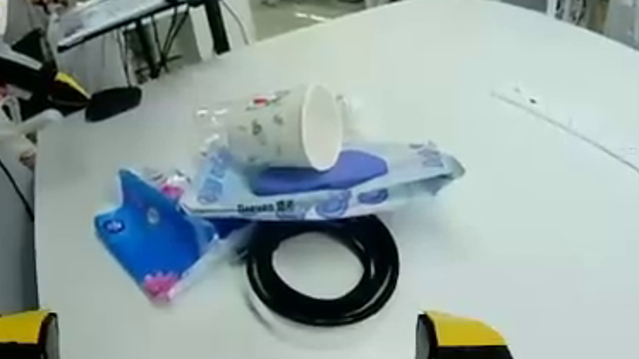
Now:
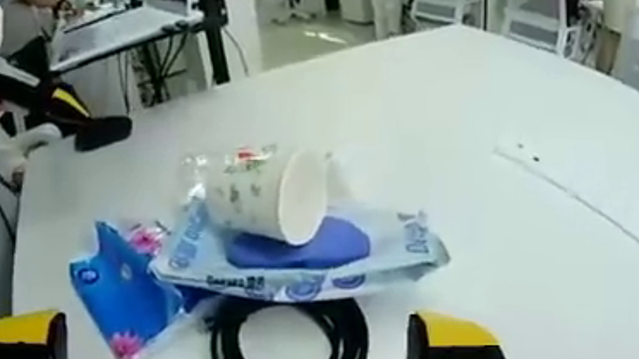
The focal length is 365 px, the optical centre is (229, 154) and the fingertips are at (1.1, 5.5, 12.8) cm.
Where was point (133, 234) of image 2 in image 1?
[155, 183]
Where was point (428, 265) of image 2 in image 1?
[444, 177]
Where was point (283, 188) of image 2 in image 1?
[304, 115]
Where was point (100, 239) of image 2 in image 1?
[124, 188]
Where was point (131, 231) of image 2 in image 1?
[153, 180]
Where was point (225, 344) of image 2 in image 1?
[261, 269]
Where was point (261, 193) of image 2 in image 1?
[285, 121]
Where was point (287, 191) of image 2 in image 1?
[308, 118]
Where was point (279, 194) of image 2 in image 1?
[301, 120]
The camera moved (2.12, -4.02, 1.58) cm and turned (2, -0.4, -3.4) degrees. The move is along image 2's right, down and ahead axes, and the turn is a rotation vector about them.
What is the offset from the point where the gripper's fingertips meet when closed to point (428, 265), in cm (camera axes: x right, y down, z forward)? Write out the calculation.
In image 1: (444, 177)
Lens distortion: too large to triangulate
Depth ≈ 20.8 cm
Right of the camera ≈ 13.2 cm
Down from the camera ≈ 7.4 cm
Offset = (right, down, depth) - fingertips = (13.2, 7.4, 20.8) - (1.1, 5.5, 12.8) = (12.1, 1.9, 8.0) cm
If I closed now, would that point be between the fingertips? no
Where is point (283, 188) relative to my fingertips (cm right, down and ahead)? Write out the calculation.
In image 1: (304, 115)
Lens distortion: small
With the camera's turn undone = (304, 115) rotated by (-2, 0.4, 3.4) degrees = (308, 132)
Disparity in y = 132 - 188 = -56 px
Pixels from centre = 132 - 154 = -22 px
Depth = (focal length · move down - pixels from centre · move ahead) / disparity = (365 · (-4.02) - (-22) · 1.58) / (-56) = (-1467.3 - (-34.76)) / (-56) = -1432.54 / (-56) = 25.6 cm
Right of the camera = (x - centre x) · depth / focal length = (283 - 229) · 25.6 / 365 = 3.8 cm
Down from the camera = (y - centre y) · depth / focal length = (188 - 154) · 25.6 / 365 = 2.4 cm
Offset = (right, down, depth) - fingertips = (3.8, 2.4, 25.6) - (1.1, 5.5, 12.8) = (2.7, -3.1, 12.8) cm
If I closed now, would that point be between the fingertips? no
